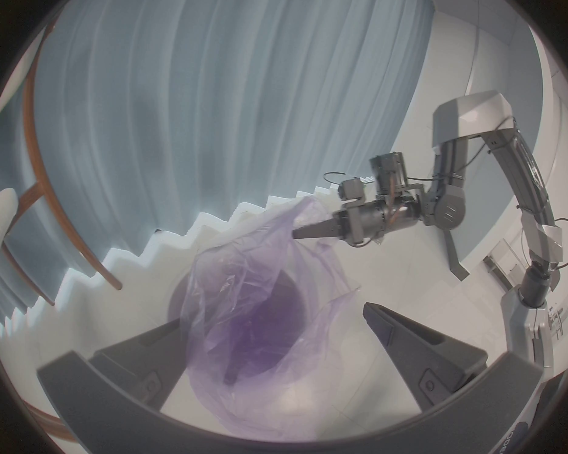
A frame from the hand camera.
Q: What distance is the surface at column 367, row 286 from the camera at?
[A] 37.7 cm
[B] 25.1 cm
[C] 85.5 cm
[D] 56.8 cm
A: [D]
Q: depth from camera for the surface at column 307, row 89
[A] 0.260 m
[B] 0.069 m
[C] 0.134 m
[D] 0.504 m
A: [D]
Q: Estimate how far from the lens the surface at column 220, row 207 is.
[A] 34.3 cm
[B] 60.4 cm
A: [B]
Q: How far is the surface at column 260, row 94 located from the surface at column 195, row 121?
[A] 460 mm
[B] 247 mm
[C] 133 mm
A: [B]
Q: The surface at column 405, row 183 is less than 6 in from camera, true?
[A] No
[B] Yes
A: [A]
